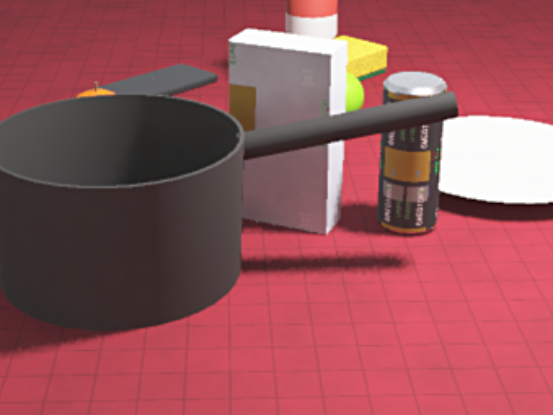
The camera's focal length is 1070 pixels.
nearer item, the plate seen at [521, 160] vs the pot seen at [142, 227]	pot
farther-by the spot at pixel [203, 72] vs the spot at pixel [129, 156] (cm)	38
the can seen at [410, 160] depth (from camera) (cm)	89
